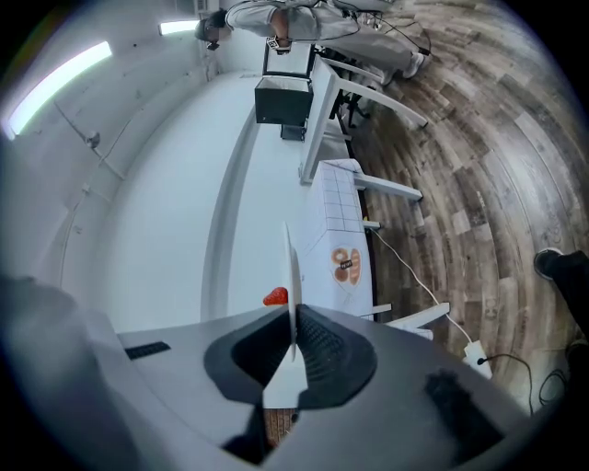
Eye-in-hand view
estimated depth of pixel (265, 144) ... 1.456 m
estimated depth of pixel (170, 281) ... 0.795 m
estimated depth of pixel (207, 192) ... 1.034 m
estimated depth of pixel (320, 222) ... 0.560 m
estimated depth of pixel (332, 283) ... 0.422 m
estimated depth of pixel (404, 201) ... 0.879 m
